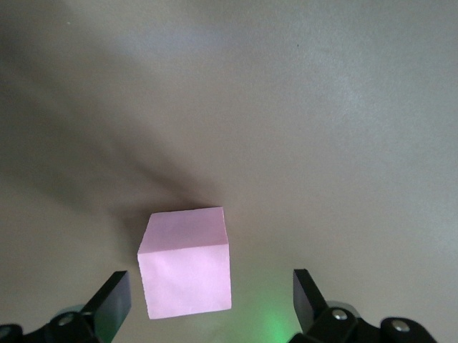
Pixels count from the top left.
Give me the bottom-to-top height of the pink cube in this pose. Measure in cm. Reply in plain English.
I'd say 6.0 cm.
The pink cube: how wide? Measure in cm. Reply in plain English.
Somewhere near 6.1 cm.
